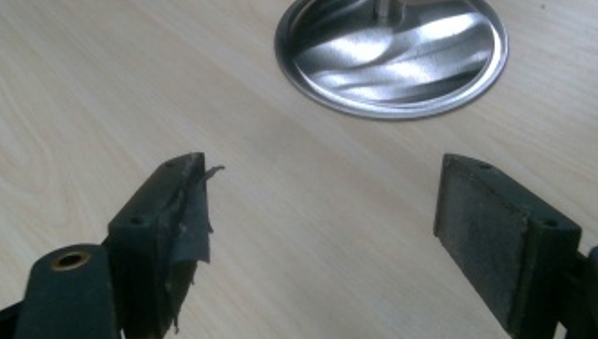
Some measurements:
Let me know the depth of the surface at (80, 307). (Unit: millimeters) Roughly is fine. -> approx. 55 mm
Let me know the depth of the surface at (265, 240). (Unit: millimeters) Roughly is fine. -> approx. 189 mm
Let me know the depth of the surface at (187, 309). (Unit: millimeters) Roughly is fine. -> approx. 174 mm
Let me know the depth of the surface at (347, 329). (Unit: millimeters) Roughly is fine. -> approx. 166 mm
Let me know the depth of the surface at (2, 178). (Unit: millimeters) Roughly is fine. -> approx. 220 mm
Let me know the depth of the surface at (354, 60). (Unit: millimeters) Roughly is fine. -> approx. 243 mm
